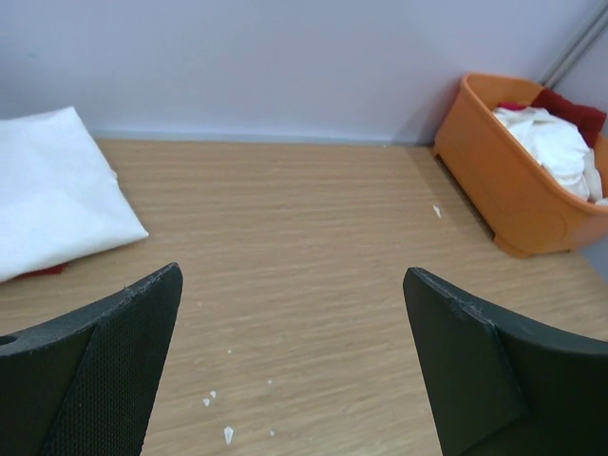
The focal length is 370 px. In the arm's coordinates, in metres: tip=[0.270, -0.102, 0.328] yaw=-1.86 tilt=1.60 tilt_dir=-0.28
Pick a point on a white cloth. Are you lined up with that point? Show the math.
White cloth: pixel (66, 211)
Where the gripper would land if lowered straight down: (222, 446)
Offset right in the image ≈ -0.218 m
Offset up in the image ≈ 0.221 m
Image right, in the arm's axes = (cos(yaw), sin(yaw)) = (cos(-1.86), sin(-1.86)) = (-0.285, -0.958)
Image up, in the arm's axes = (-sin(yaw), cos(yaw)) = (0.958, -0.285)
Move = offset right × image right + offset up × image up = -0.218 × (-0.285, -0.958) + 0.221 × (0.958, -0.285) = (0.274, 0.146) m
Target = tip + move = (0.270, -0.102) + (0.274, 0.146) = (0.544, 0.044) m
Length of the move = √(0.274² + 0.146²) = 0.310 m
Lined up (within 0.02 m)? 0.310 ≥ 0.02, so no
